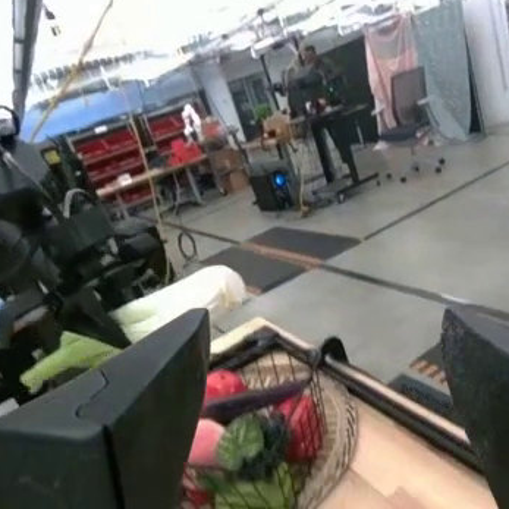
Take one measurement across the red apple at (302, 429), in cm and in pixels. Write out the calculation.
Physical size: about 8.0 cm
Edge pixels: (296, 398), (308, 460)
Apparent size = sqrt((308 - 296)^2 + (460 - 398)^2) = 63 px
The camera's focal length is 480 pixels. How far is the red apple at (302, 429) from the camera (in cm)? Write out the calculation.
Depth = focal length * physical size / apparent size = 480 * 8.0 / 63 = 61.0 cm
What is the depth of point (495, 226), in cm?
366.4
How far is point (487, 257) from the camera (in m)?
3.211
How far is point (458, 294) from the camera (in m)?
2.885
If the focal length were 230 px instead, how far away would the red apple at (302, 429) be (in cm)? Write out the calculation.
Depth = focal length * physical size / apparent size = 230 * 8.0 / 63 = 29.2 cm
